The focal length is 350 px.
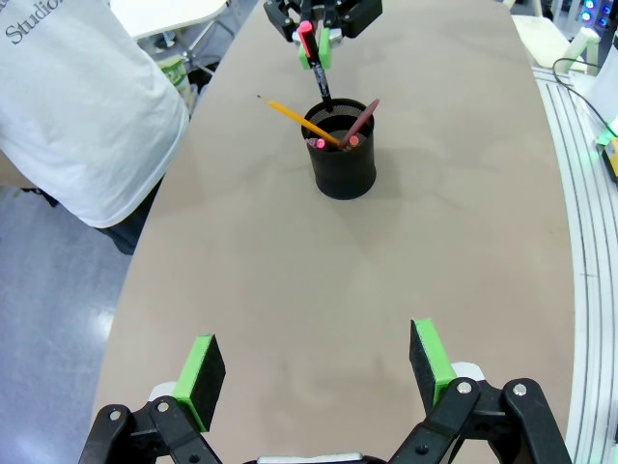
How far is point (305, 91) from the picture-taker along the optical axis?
54.9cm

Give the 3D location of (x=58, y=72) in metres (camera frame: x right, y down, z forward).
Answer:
(-0.369, -0.246, 0.373)

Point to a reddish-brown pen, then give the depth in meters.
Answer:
[364,118], 0.353 meters

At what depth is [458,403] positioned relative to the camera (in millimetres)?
85

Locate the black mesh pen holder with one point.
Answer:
[340, 156]

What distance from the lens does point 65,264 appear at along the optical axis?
1710 millimetres

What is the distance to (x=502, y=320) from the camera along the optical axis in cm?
35.4

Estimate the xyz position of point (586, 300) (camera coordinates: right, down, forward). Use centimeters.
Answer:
(45.9, 9.9, 45.1)

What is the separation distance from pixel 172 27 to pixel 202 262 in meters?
0.73

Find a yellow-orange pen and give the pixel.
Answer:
[294,116]

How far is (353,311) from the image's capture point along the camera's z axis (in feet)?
1.29

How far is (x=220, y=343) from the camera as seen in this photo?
403 millimetres

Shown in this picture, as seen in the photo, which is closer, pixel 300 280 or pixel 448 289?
pixel 448 289

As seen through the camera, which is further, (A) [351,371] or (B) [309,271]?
(B) [309,271]

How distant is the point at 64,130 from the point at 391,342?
550 mm

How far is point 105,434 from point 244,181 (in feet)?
1.44

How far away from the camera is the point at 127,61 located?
487mm

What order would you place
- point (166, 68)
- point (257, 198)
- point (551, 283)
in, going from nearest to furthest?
point (551, 283) → point (257, 198) → point (166, 68)

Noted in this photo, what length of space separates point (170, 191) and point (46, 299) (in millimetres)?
1817

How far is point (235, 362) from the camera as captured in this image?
1.282ft
